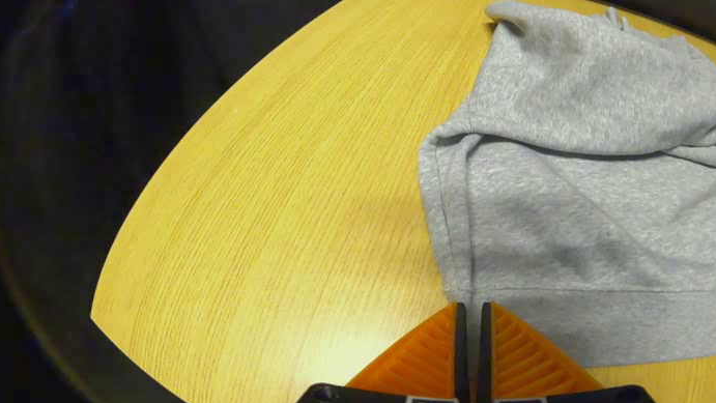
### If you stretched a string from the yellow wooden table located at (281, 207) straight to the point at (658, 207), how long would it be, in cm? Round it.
25

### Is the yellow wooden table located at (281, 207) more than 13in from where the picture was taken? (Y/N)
N

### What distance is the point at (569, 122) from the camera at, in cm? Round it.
19

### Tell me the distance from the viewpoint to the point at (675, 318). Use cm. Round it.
11

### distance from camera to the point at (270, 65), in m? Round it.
0.33

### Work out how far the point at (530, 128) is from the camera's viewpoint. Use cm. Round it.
20

